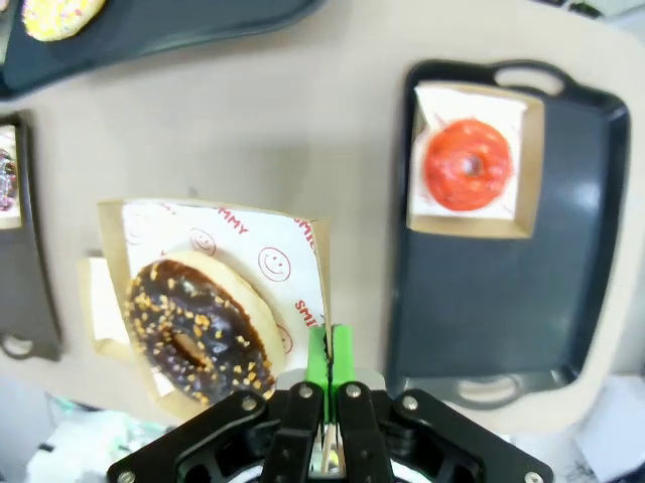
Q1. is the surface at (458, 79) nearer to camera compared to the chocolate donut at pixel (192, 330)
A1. No.

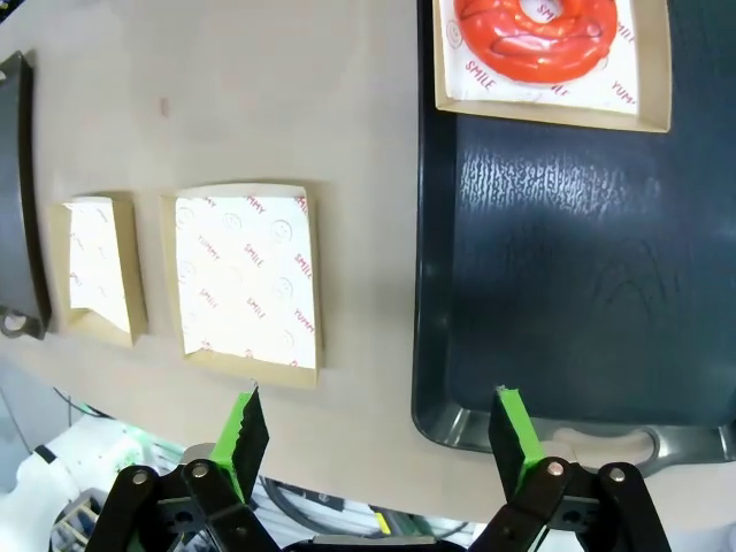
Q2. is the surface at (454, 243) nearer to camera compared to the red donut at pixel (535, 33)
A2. No.

